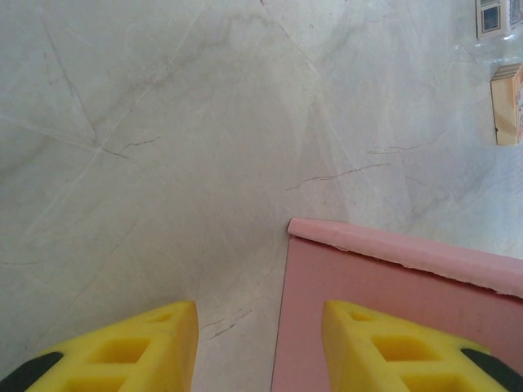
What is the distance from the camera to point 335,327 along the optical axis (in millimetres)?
78

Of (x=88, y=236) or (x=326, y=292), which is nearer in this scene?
(x=88, y=236)

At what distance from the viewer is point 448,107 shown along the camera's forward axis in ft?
0.671

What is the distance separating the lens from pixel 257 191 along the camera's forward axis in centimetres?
11.1

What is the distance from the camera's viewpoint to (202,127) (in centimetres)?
9.5

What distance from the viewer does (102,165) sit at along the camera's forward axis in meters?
0.079

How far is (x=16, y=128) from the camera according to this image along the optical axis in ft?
0.221

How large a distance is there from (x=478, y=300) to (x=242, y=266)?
0.219 ft

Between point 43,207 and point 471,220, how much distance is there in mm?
286

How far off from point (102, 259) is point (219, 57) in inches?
2.60

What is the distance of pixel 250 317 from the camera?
114 mm

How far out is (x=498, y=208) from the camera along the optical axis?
0.976 feet

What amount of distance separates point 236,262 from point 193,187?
30 millimetres

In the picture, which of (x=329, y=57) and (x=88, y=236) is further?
(x=329, y=57)

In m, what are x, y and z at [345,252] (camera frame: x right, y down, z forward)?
(0.027, 0.017, 0.098)

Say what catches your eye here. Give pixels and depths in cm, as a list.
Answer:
- pink panel (409,302): 8.1 cm

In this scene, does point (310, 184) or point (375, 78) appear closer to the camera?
point (310, 184)

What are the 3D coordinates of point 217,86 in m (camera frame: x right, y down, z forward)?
(-0.012, -0.033, 0.097)
